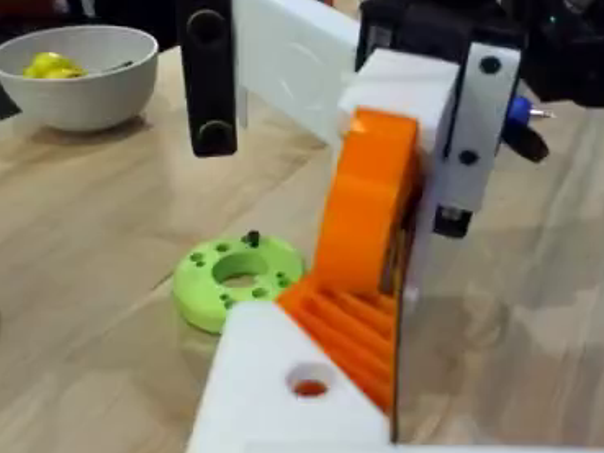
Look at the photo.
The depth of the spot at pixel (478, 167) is 23.8 cm.
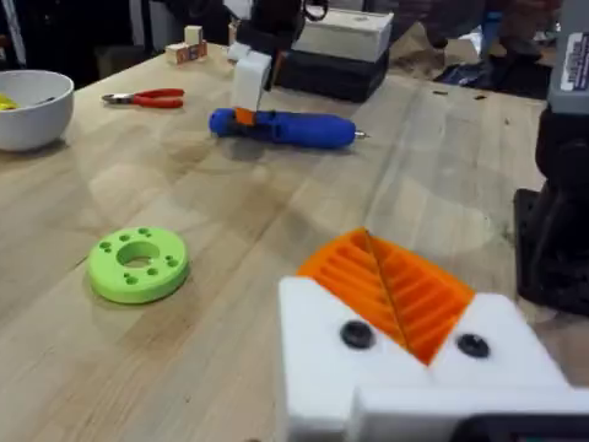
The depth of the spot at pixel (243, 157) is 60.5 cm.
